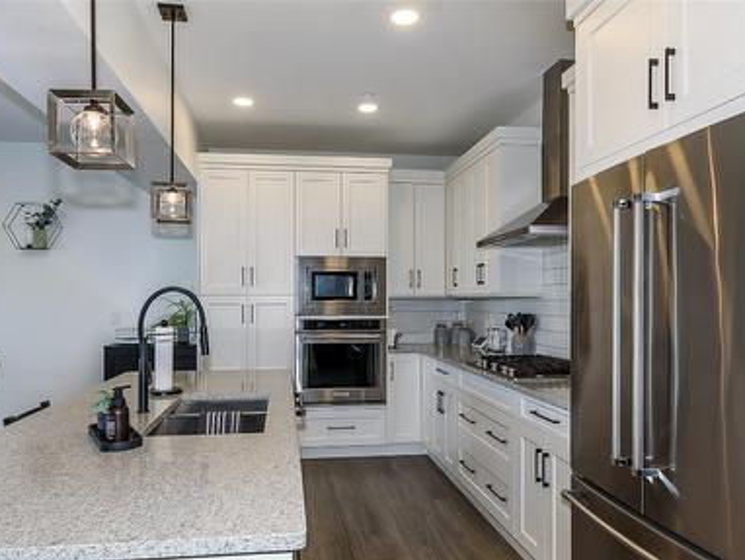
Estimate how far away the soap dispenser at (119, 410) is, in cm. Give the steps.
Edges: (118, 385), (118, 443)
Physical size ≈ 15.5 cm
Size in the image = 443 - 385 = 58 px
Focal length ≈ 630 px
Depth = focal length * physical size / size in the image = 630 * 15.5 / 58 = 168.4 cm
